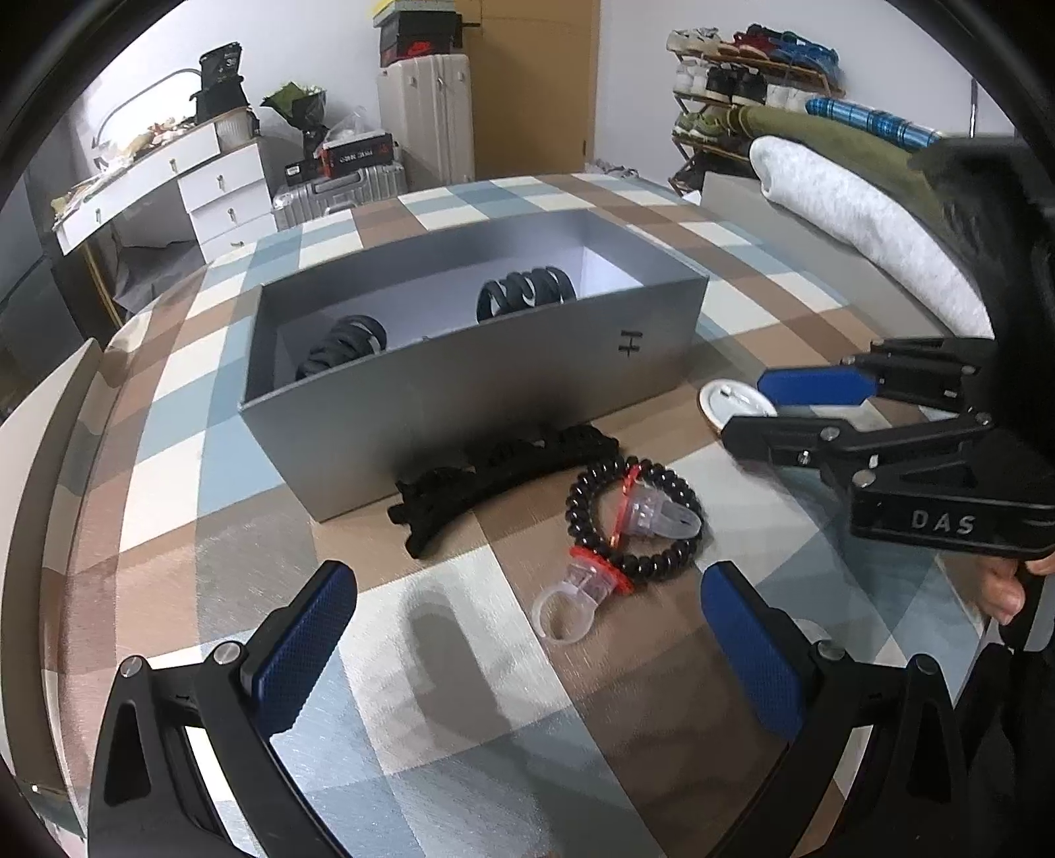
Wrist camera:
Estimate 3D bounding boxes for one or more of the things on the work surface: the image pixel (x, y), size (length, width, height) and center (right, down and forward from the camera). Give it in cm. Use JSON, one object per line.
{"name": "clear plastic pacifier", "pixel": [564, 612], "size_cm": [2.7, 2.2, 1.8], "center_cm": [1.5, 5.4, 11.8]}
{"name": "clear plastic pacifier", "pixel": [645, 510], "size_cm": [2.9, 1.6, 2.0], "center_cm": [4.6, 3.4, 13.5]}

